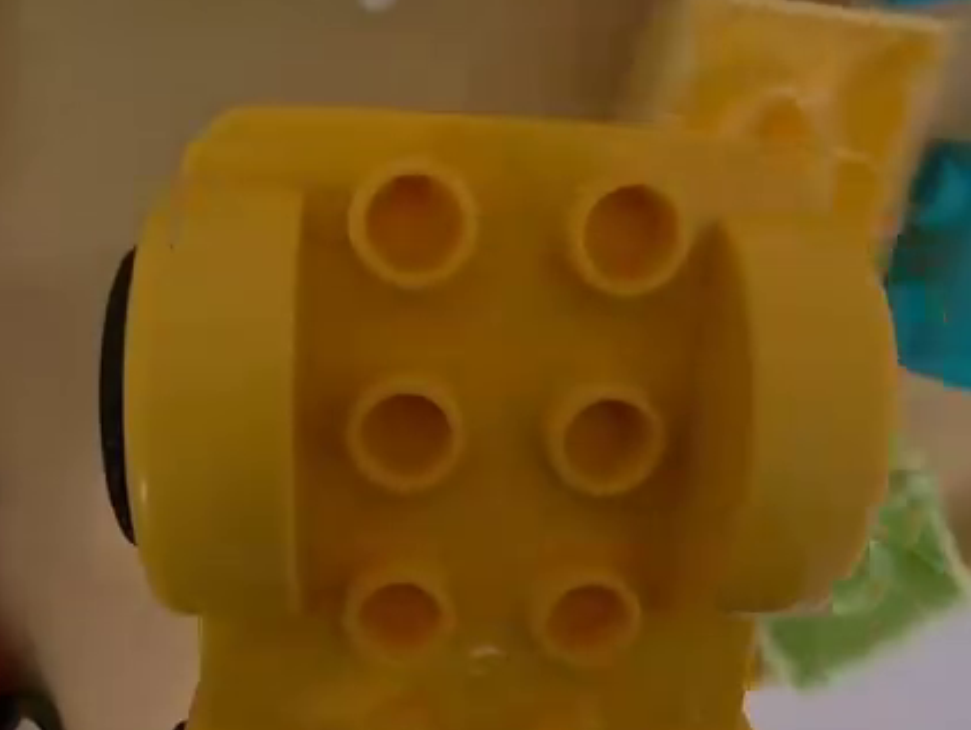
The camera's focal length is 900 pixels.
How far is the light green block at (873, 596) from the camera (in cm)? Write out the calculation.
Physical size ~ 3.4 cm
Edge pixels: (795, 685), (944, 516)
Size in the image = sqrt((944 - 795)**2 + (685 - 516)**2) = 225 px
Distance from the camera = focal length * physical size / size in the image = 900 * 3.4 / 225 = 13.6 cm
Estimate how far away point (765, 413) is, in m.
0.07
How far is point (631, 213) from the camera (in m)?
0.07
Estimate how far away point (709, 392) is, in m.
0.07
